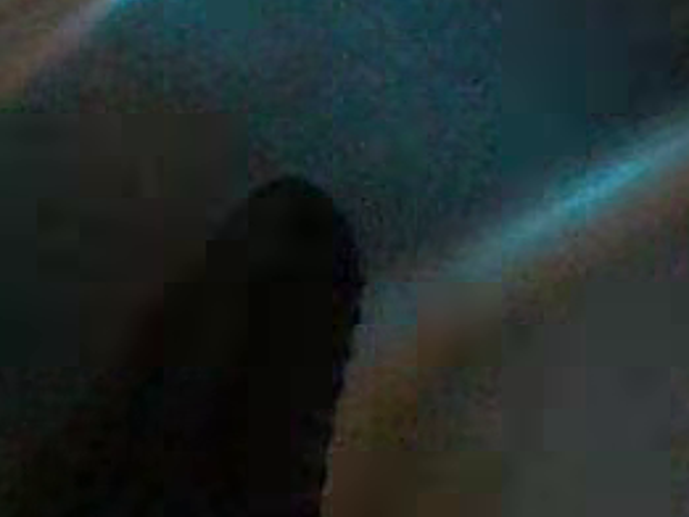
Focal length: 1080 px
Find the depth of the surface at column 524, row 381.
0.363 m
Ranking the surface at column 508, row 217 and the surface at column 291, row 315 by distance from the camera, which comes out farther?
the surface at column 508, row 217
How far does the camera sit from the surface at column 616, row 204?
0.376 m
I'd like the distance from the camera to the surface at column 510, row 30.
0.347 m
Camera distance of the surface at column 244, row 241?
0.094 m
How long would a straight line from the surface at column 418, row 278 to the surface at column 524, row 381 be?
0.053 m
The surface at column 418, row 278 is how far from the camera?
0.381 m
